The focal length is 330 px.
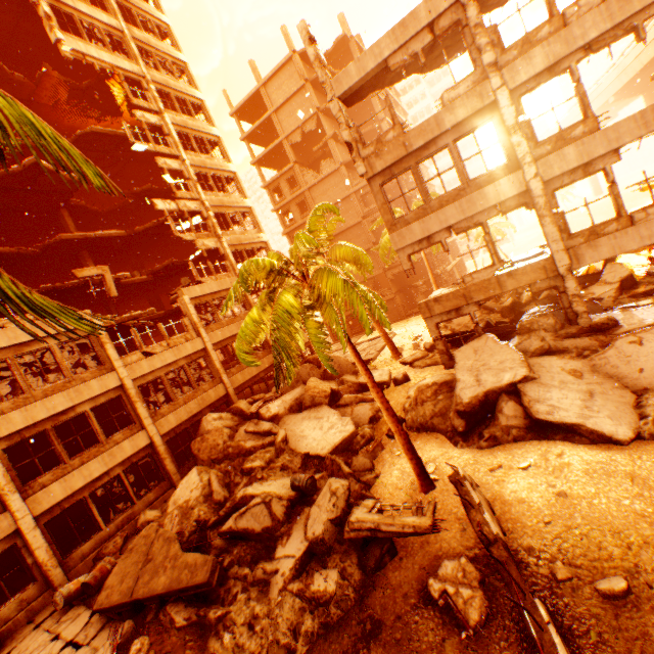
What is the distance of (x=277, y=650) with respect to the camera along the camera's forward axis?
23.1 feet

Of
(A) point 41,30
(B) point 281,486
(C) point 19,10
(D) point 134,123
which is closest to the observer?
(B) point 281,486

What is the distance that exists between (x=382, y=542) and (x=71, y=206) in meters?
27.1

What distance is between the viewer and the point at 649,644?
4.57m

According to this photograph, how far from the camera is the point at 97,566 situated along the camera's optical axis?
11.0 metres

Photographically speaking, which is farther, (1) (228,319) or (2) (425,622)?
(1) (228,319)

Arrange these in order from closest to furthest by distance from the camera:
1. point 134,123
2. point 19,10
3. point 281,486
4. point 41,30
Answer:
1. point 281,486
2. point 19,10
3. point 41,30
4. point 134,123

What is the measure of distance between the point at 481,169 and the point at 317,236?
271ft

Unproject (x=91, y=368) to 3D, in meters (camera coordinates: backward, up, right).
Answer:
(-15.88, -2.01, -11.43)

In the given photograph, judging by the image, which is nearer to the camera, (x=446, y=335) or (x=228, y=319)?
(x=446, y=335)

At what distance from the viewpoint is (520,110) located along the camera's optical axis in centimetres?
1030

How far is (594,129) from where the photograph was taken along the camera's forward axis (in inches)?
381

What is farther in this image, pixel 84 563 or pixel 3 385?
pixel 3 385

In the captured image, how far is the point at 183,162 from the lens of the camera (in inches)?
882

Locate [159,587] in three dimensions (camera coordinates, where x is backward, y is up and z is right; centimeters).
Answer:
(-860, -684, -439)

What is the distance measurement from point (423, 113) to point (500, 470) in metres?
81.3

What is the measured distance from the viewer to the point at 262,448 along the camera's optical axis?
14070 mm

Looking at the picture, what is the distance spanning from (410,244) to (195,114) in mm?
24206

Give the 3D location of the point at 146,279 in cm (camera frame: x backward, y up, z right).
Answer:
(-2309, 336, -1274)

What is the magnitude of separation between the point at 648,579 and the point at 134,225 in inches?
1367

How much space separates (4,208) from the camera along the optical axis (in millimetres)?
19391

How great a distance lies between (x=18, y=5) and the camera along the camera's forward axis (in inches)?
710

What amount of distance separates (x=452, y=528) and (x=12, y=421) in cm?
1476
